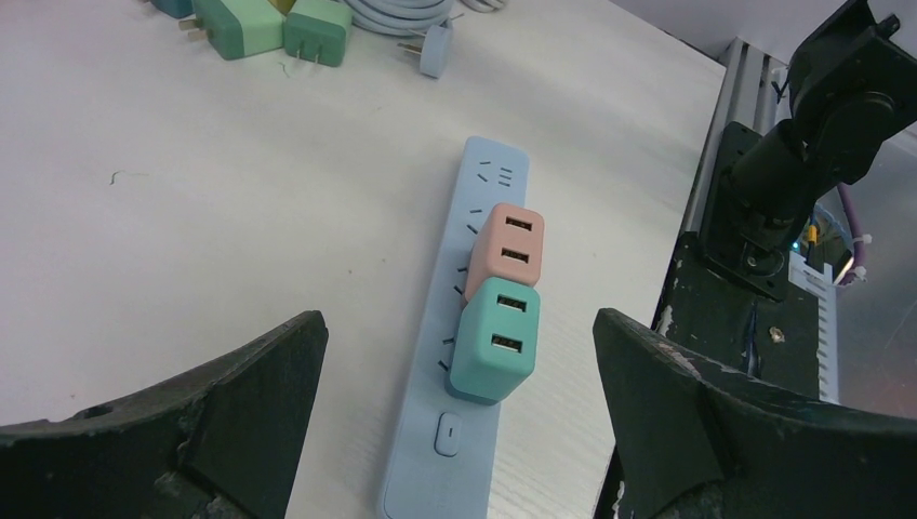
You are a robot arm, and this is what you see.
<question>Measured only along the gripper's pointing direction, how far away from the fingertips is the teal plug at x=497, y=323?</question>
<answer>~1.7 cm</answer>
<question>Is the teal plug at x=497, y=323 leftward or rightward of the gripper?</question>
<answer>right</answer>
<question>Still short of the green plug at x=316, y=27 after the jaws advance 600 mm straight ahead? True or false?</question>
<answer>false</answer>
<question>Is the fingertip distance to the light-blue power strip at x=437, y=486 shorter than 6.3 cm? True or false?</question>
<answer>false</answer>
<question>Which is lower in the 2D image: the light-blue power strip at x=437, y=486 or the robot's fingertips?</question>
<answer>the light-blue power strip at x=437, y=486</answer>
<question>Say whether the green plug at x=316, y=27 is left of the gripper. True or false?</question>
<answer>true</answer>
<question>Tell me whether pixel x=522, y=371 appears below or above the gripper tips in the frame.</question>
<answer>below</answer>
